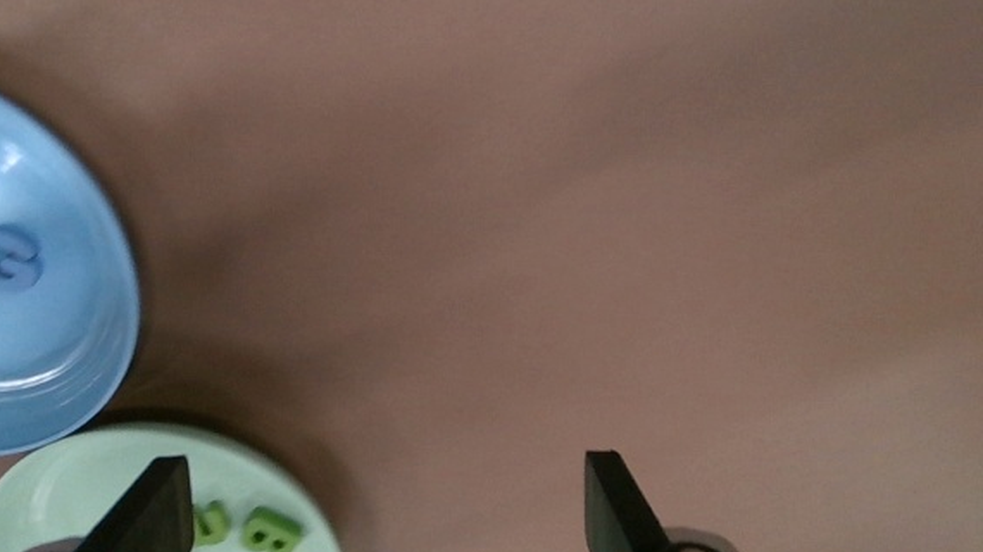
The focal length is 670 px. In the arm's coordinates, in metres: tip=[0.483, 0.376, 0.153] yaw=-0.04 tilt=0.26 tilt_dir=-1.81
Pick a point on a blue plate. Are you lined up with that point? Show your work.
Blue plate: pixel (7, 273)
Spot straight below the gripper: (424, 225)
Error right in the picture ≈ -0.199 m
Error up in the picture ≈ -0.021 m
Picture right, in the arm's axes = (cos(yaw), sin(yaw)) = (cos(-0.04), sin(-0.04)) = (0.999, -0.040)
Picture up, in the arm's axes = (-sin(yaw), cos(yaw)) = (0.040, 0.999)
Move = error right * picture right + error up * picture up = -0.199 * (0.999, -0.040) + (-0.021) * (0.040, 0.999) = (-0.200, -0.013) m
Target = tip + move = (0.483, 0.376) + (-0.200, -0.013) = (0.283, 0.363) m
Length of the move = sqrt((-0.200)^2 + (-0.013)^2) = 0.200 m
Lined up (within 0.02 m)? 0.200 >= 0.02, so no
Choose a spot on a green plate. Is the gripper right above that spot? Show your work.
Green plate: pixel (61, 489)
Spot straight below the gripper: (424, 225)
Error right in the picture ≈ -0.202 m
Error up in the picture ≈ -0.152 m
Picture right, in the arm's axes = (cos(yaw), sin(yaw)) = (cos(-0.04), sin(-0.04)) = (0.999, -0.040)
Picture up, in the arm's axes = (-sin(yaw), cos(yaw)) = (0.040, 0.999)
Move = error right * picture right + error up * picture up = -0.202 * (0.999, -0.040) + (-0.152) * (0.040, 0.999) = (-0.208, -0.144) m
Target = tip + move = (0.483, 0.376) + (-0.208, -0.144) = (0.275, 0.232) m
Length of the move = sqrt((-0.208)^2 + (-0.144)^2) = 0.253 m
Lined up (within 0.02 m)? 0.253 >= 0.02, so no
